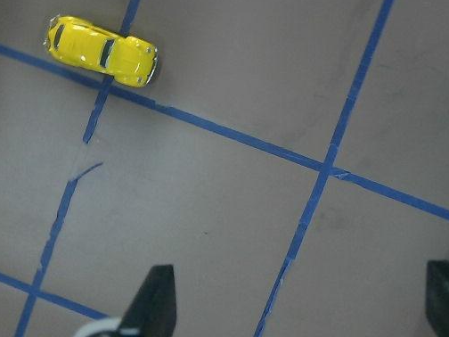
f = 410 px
What is the current distance between the fingertips and the yellow beetle car at pixel (78, 43)?
Options: 0.565 m | 0.335 m

0.335 m

